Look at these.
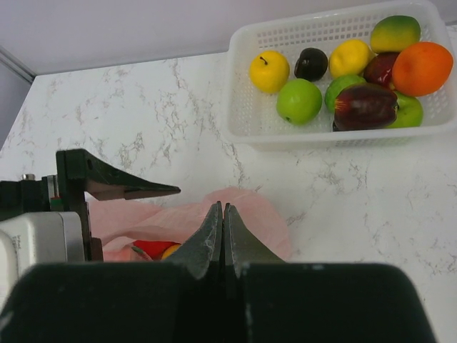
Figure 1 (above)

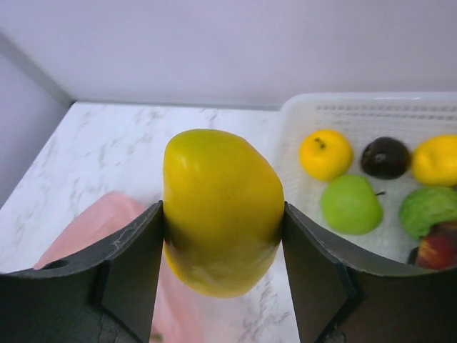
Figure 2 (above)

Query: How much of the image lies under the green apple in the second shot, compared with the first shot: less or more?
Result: less
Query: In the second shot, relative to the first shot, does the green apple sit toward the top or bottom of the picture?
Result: bottom
